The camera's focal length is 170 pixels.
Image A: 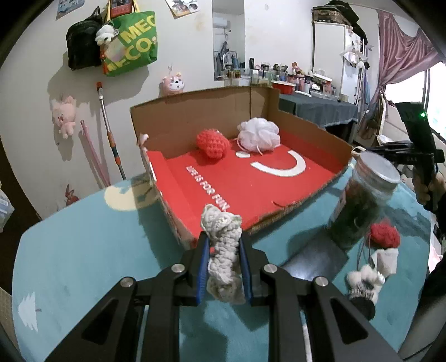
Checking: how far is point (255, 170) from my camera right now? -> around 31.3 cm
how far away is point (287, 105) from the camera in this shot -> around 76.9 cm
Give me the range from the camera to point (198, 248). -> around 9.8 cm
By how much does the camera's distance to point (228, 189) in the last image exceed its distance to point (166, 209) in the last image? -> around 10.7 cm
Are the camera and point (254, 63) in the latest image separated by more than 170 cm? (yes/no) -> no
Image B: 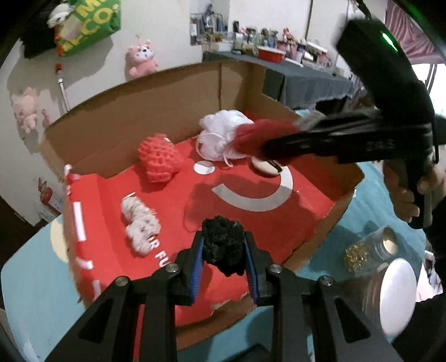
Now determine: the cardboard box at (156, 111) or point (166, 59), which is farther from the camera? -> point (166, 59)
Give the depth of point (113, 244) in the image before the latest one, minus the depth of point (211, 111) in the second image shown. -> -7.9 cm
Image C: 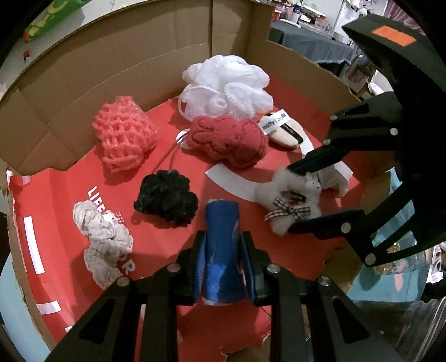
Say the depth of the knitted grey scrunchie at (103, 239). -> around 9.4 cm
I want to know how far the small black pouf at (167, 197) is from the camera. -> around 10.4 cm
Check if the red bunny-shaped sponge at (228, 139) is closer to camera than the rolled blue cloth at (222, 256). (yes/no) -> no
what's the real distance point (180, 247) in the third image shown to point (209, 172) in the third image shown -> around 6.9 cm
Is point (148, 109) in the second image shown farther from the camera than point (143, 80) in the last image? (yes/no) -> yes
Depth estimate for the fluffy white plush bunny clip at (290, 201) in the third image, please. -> around 13.0 cm
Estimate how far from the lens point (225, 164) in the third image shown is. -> around 15.4 cm
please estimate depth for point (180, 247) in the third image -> around 12.4 cm
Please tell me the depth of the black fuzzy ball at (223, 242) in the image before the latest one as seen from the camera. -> around 10.4 cm
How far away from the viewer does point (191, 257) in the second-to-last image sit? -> around 8.9 cm
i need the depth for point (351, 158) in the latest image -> around 16.6 cm
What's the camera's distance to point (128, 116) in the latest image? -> around 11.4 cm
